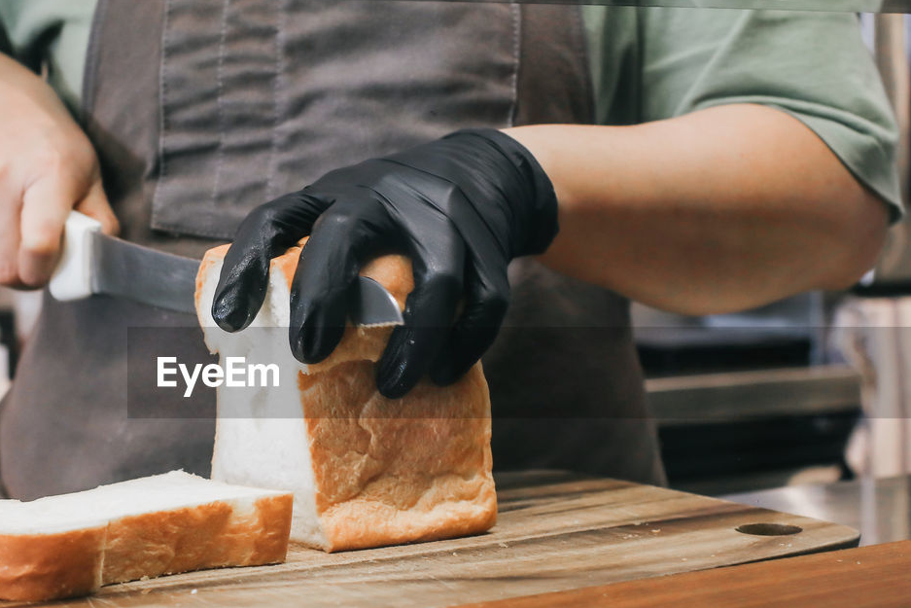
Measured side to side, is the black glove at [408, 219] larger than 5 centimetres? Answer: yes
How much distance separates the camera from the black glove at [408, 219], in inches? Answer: 22.9 inches
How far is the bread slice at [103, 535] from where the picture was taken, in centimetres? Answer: 54.3 centimetres
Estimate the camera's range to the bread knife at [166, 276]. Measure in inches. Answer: 25.7 inches
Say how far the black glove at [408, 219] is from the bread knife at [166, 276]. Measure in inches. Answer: 4.6 inches
